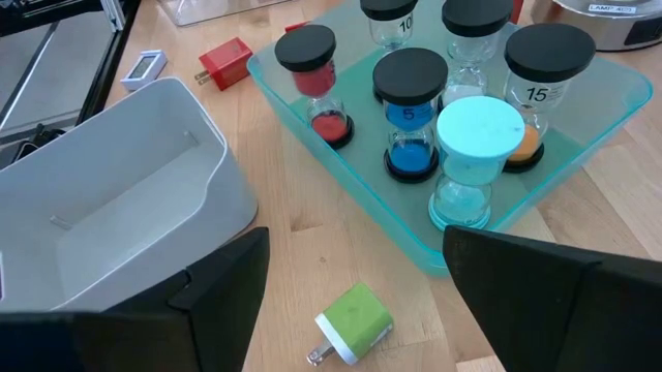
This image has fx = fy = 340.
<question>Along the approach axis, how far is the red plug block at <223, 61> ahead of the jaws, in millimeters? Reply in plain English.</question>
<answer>Measured along the approach axis, the fingertips are short of the red plug block at <223, 61> by 320 mm.</answer>
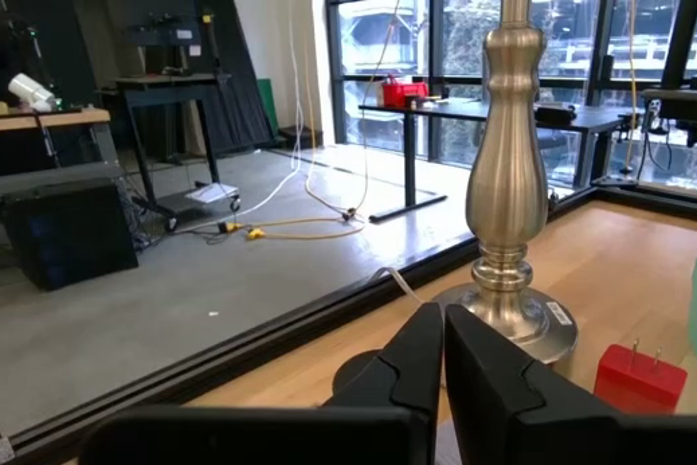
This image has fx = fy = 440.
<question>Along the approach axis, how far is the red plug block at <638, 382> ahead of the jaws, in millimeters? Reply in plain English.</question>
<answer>Measured along the approach axis, the fingertips are short of the red plug block at <638, 382> by 123 mm.</answer>
